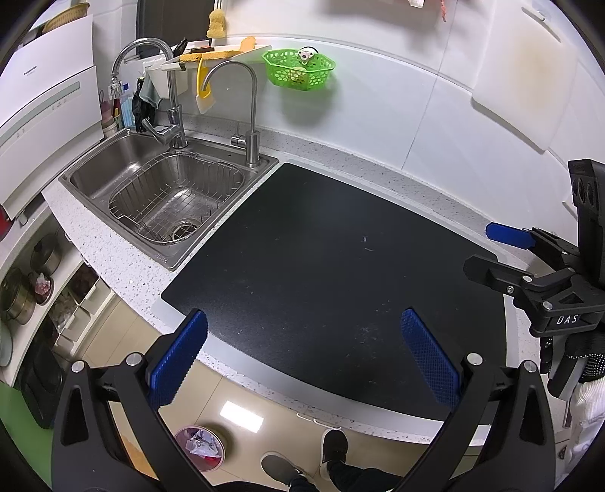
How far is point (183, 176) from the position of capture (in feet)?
2.063

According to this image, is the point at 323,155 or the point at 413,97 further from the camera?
the point at 323,155

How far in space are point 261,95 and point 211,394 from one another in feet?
3.897

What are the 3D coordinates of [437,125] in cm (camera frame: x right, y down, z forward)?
(31.0, -27.1, 41.3)

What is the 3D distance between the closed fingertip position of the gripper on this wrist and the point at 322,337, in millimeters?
211

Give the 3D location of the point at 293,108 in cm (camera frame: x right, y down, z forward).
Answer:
(-2.2, -35.5, 53.2)

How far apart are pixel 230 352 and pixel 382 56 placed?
2.028 feet

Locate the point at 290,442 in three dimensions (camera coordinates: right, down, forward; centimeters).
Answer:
(-4.8, 88.2, 75.7)

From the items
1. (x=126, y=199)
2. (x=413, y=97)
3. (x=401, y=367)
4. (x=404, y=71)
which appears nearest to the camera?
(x=401, y=367)

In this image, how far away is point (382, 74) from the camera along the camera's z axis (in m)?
0.386

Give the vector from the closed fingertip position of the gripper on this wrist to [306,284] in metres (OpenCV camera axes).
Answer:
(0.008, 0.028, 0.239)

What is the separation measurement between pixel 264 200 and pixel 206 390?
3.067 ft

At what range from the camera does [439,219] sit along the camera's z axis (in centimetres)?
53.6

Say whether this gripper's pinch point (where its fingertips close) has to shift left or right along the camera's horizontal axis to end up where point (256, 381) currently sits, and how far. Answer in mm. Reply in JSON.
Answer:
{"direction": "left", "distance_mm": 59}

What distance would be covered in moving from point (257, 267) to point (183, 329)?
0.966 ft

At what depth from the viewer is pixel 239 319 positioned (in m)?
0.316

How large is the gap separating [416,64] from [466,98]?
132 mm

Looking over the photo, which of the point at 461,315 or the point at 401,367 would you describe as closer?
the point at 401,367

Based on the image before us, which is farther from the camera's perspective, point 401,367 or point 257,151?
point 257,151

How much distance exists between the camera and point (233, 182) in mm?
574

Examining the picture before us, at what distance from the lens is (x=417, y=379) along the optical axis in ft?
0.917

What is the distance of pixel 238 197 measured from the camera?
478 millimetres

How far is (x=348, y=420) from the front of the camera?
9.45 inches

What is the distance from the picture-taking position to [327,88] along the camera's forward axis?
462 millimetres

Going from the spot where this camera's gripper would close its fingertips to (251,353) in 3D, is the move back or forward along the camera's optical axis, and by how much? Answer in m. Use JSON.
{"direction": "forward", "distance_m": 0.157}

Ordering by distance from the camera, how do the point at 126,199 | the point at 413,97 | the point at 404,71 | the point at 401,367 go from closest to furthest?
the point at 401,367 → the point at 404,71 → the point at 413,97 → the point at 126,199

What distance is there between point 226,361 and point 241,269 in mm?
152
